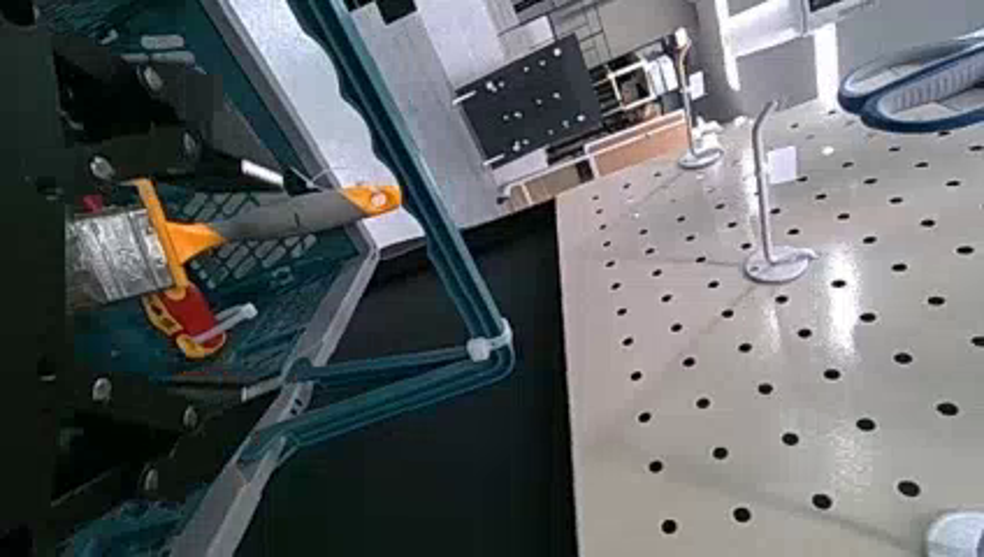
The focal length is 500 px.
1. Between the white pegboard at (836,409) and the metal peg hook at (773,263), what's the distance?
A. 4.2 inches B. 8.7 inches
A
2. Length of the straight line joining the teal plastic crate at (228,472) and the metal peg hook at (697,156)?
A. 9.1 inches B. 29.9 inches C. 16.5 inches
C
